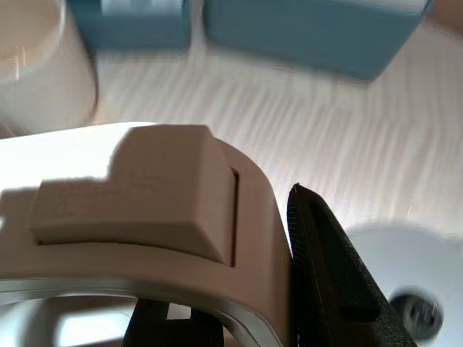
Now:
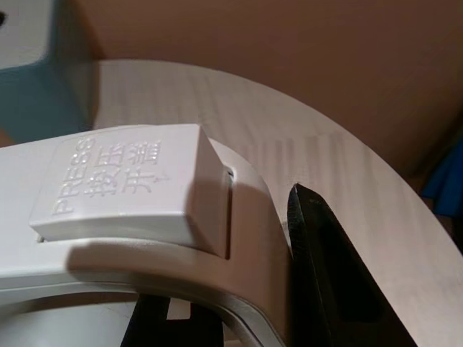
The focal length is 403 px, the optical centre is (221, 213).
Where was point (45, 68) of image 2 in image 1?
[416, 13]
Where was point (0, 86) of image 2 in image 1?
[365, 13]
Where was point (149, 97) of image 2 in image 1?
[431, 63]
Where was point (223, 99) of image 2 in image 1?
out of view
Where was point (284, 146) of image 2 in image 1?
out of view
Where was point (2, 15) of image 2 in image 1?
out of view
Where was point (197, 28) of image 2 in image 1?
out of view
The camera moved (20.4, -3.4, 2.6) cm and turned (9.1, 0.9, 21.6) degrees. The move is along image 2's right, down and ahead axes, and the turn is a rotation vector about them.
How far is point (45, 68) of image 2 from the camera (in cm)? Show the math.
In image 1: (416, 13)
Lens distortion: small
Corrected for the turn = (416, 13) rotated by (-9.1, -0.9, -21.6) degrees = (326, 37)
Disparity in x = 326 − 45 = 281 px
Pixels from centre = 326 − 221 = 105 px
Depth = (focal length × move right − pixels from centre × move ahead) / disparity = (403 × 20.4 − 105 × 2.6) / 281 = (8221.2 − 273) / 281 = 7948.2 / 281 = 28.3 cm
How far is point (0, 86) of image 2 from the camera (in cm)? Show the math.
In image 1: (365, 13)
Lens distortion: small
Corrected for the turn = (365, 13) rotated by (-9.1, -0.9, -21.6) degrees = (282, 53)
Disparity in x = 282 − 0 = 282 px
Pixels from centre = 282 − 221 = 61 px
Depth = (focal length × move right − pixels from centre × move ahead) / disparity = (403 × 20.4 − 61 × 2.6) / 282 = (8221.2 − 158.6) / 282 = 8062.6 / 282 = 28.6 cm
